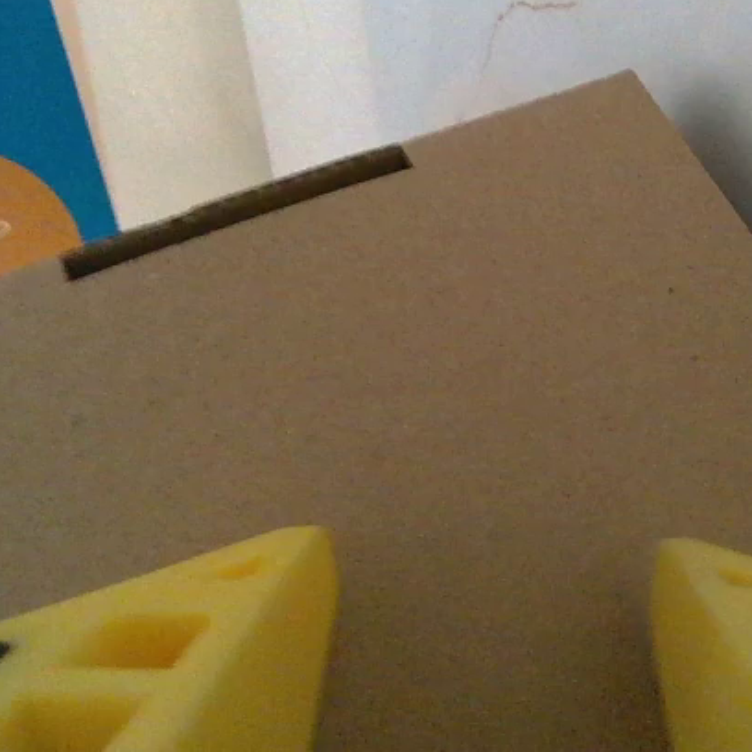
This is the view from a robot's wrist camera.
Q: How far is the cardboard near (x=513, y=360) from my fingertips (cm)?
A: around 3.4 cm
